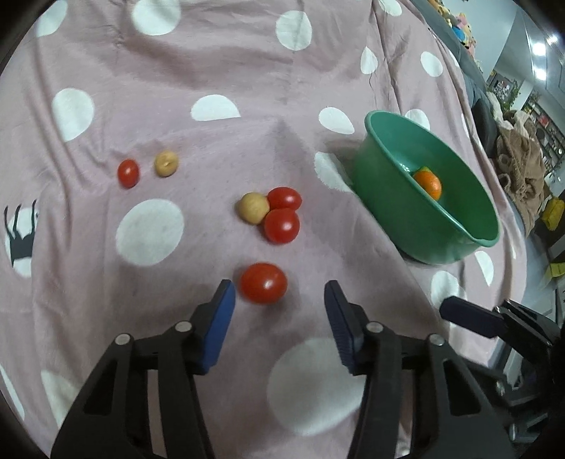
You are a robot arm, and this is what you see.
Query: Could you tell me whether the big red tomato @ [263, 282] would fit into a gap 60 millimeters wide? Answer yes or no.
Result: Yes
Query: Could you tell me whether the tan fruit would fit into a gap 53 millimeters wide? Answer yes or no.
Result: Yes
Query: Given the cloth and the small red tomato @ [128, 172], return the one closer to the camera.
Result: The small red tomato
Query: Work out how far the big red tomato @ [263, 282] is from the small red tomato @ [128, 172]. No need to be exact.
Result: 174 millimeters
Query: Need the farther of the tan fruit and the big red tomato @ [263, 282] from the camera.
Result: The tan fruit
